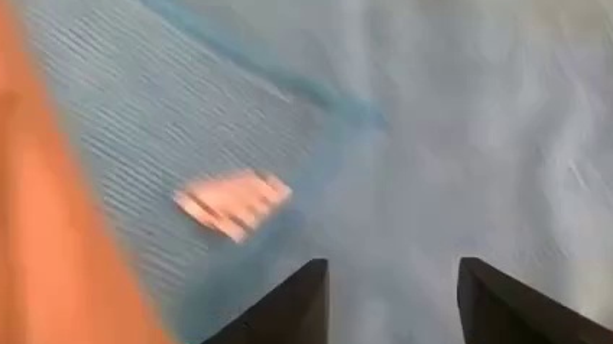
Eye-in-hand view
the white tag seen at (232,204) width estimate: 2.2 cm
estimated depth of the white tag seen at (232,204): 13.7 cm
